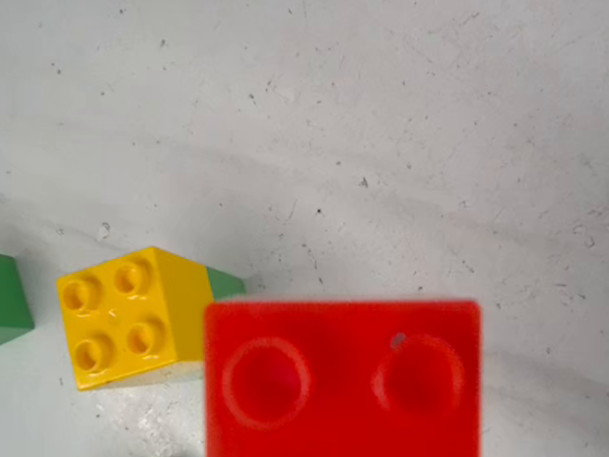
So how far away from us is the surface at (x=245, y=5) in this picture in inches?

10.6 inches

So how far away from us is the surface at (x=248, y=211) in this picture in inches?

10.0 inches

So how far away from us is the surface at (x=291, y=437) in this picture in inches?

2.7 inches

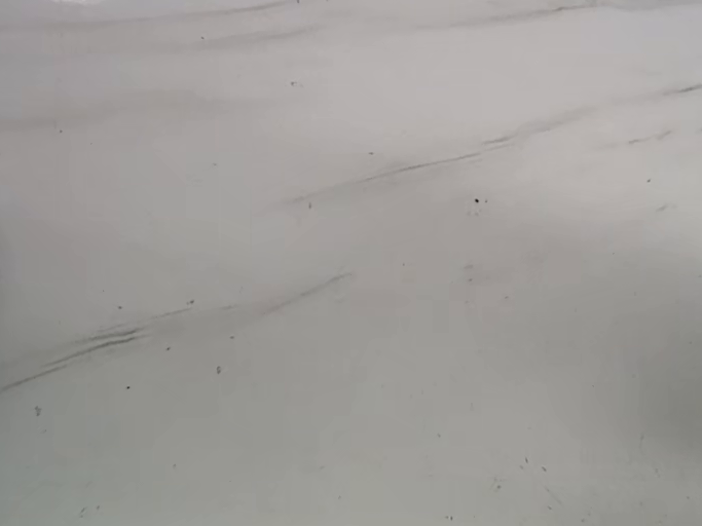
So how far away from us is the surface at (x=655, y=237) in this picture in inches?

16.9 inches

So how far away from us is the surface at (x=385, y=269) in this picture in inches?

14.6 inches

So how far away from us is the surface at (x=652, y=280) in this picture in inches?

16.3 inches

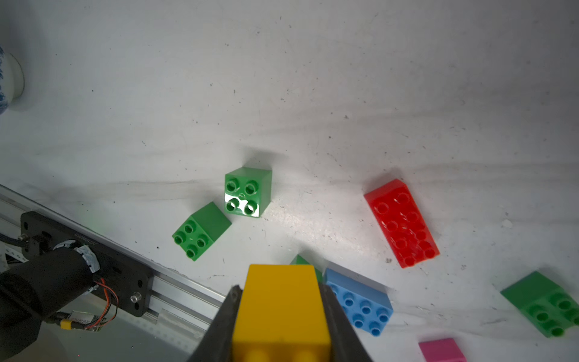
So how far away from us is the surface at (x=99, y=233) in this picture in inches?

10.3 inches

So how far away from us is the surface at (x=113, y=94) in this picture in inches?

8.5 inches

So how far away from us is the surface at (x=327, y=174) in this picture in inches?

7.4 inches

